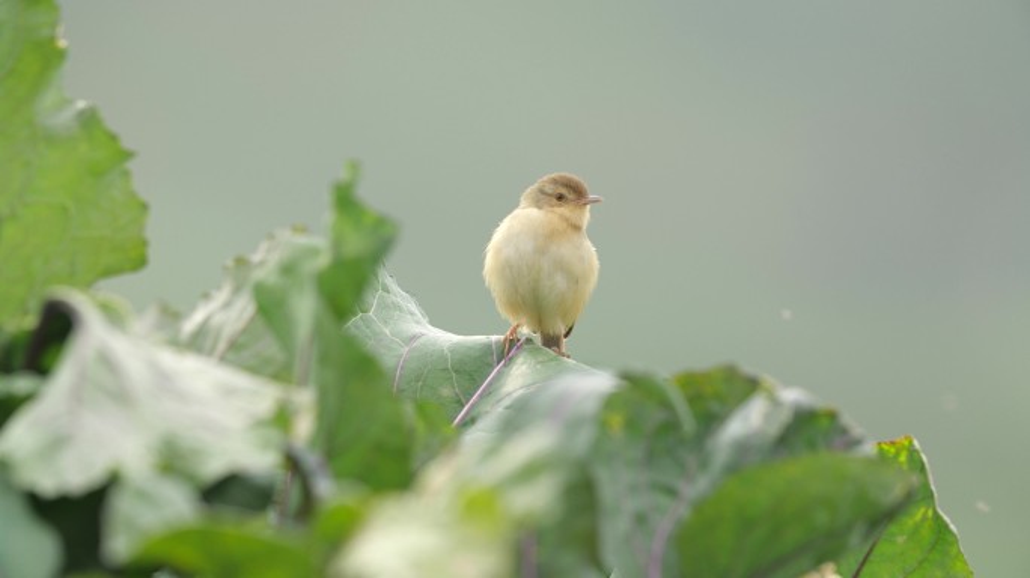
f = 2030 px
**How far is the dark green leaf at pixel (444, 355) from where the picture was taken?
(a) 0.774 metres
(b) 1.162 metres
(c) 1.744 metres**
a

